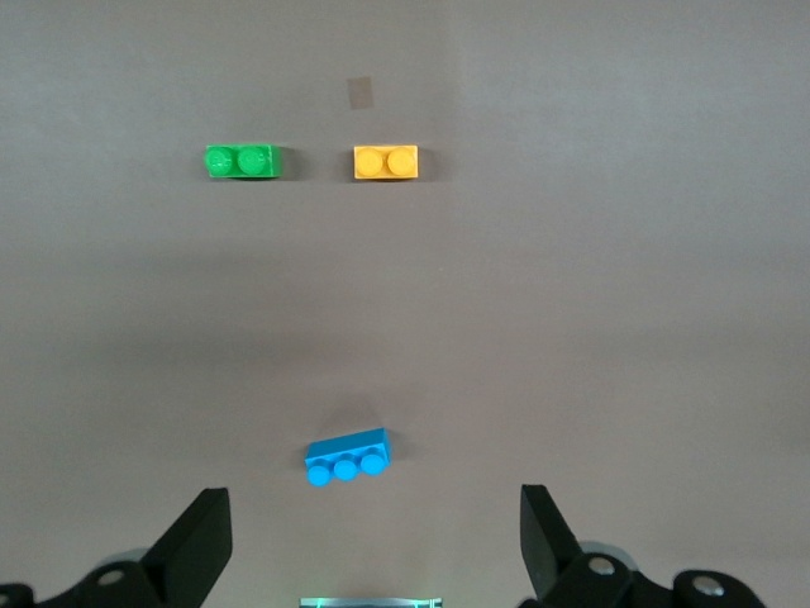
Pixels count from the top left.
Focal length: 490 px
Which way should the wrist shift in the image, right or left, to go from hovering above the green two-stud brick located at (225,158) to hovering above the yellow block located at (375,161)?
right

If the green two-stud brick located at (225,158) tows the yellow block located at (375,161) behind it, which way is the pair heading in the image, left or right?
left

